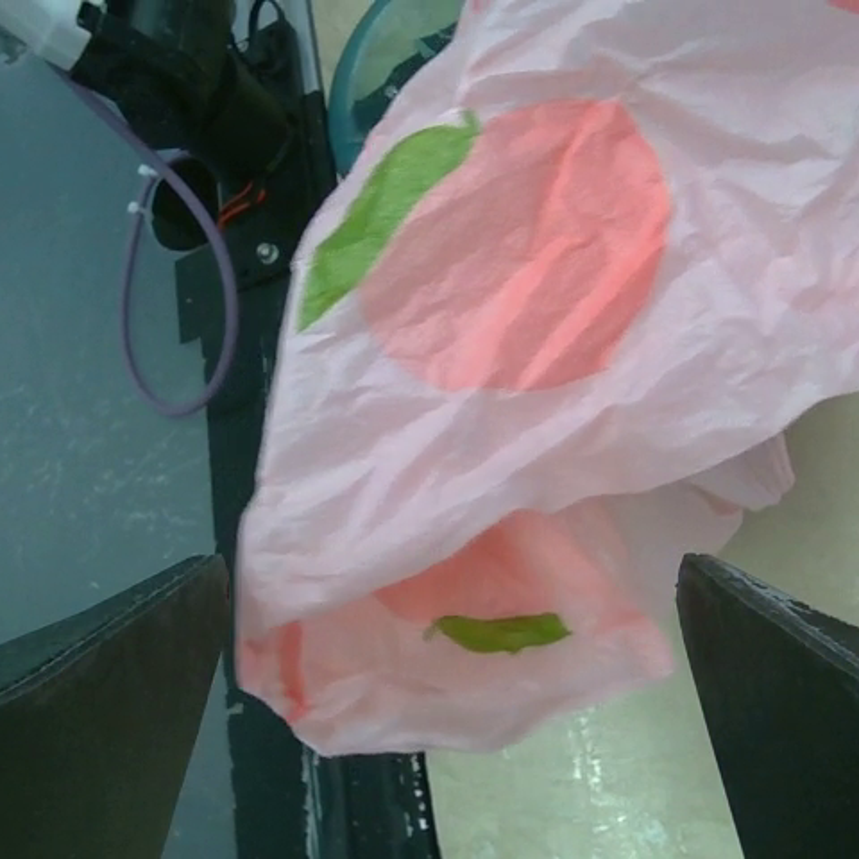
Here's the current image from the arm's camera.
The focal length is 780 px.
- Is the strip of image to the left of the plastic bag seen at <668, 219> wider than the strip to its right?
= yes
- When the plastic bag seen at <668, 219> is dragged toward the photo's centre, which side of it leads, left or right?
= left
